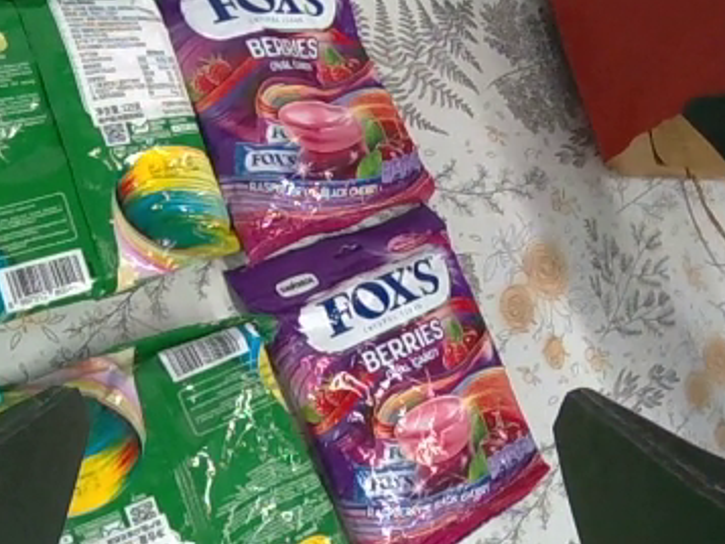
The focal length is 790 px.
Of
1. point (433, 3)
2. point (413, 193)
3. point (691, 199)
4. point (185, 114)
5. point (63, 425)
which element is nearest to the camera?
point (63, 425)

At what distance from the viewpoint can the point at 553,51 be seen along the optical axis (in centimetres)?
58.1

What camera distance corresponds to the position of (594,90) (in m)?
0.543

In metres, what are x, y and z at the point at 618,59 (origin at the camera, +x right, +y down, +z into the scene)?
(0.168, -0.139, 0.526)

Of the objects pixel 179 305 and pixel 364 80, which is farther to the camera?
pixel 364 80

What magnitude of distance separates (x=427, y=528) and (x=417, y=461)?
0.114 ft

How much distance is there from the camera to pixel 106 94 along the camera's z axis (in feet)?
1.150

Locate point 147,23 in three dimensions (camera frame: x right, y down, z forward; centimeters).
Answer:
(-10.1, -11.7, 37.1)

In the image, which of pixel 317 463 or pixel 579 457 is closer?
pixel 579 457

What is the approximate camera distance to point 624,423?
0.122m

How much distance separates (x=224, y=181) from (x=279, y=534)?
0.549 ft

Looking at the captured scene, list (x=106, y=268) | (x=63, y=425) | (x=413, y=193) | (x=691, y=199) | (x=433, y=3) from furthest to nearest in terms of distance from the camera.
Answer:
1. (x=691, y=199)
2. (x=433, y=3)
3. (x=413, y=193)
4. (x=106, y=268)
5. (x=63, y=425)

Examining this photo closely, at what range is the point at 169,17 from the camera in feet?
1.286

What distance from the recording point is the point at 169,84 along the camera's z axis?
37.1 centimetres

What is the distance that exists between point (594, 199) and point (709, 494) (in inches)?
19.39

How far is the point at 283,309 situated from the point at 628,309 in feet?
0.913

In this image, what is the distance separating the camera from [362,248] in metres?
0.428

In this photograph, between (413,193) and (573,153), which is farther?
(573,153)

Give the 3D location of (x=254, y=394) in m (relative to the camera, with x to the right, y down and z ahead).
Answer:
(-0.047, 0.053, 0.339)

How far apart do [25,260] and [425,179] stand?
0.225 m

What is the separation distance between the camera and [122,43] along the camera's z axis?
1.180 feet

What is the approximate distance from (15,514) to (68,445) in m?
0.024

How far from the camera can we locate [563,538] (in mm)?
468
